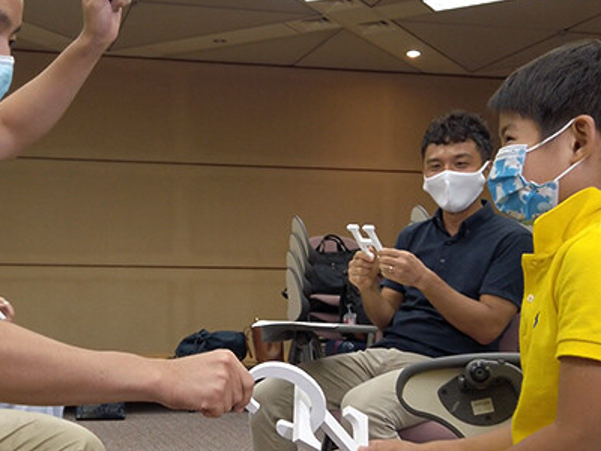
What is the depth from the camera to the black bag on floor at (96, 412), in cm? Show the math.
Opposite edges: (74, 412), (126, 411)
Physical size parallel to the image plane: about 30.3 cm
Apparent size = sqrt((126 - 74)^2 + (412 - 411)^2) = 52 px
Focal length: about 880 px
Depth = focal length * physical size / apparent size = 880 * 30.3 / 52 = 512.8 cm
